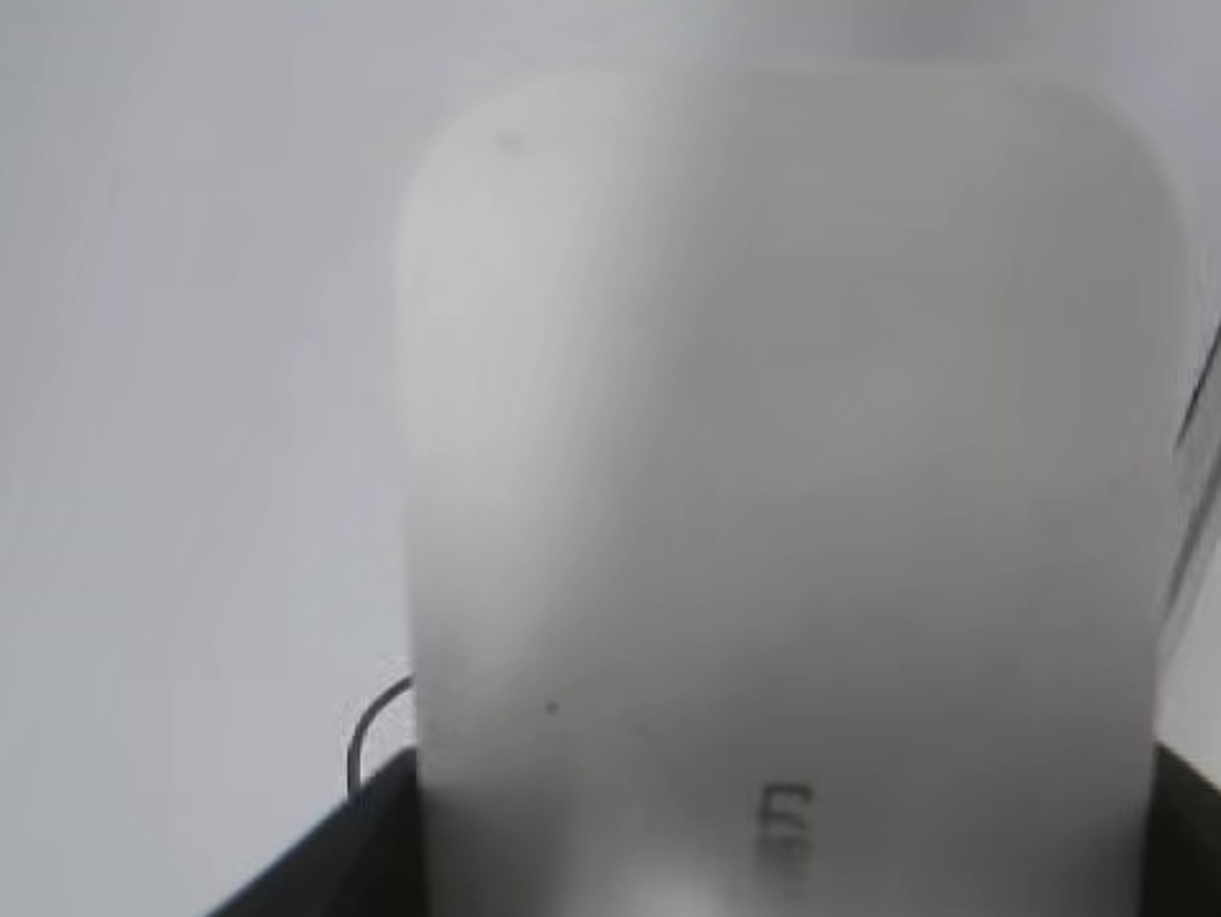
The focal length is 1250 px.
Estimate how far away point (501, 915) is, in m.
0.10
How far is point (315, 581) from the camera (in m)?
0.30
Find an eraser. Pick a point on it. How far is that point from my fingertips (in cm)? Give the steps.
Where the fingertips would meet: at (777, 828), depth ≈ 12.1 cm
Eraser: at (788, 665), depth ≈ 9.8 cm
Forward = object depth - fingertip depth = 9.8 - 12.1 = -2.3 cm
Right of the fingertips ≈ 0.1 cm
Down from the fingertips ≈ -1.8 cm
Distance = √(forward² + right² + down²) = √((-2.3)² + 0.1² + (-1.8)²) = 2.9 cm
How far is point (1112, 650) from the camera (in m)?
0.10
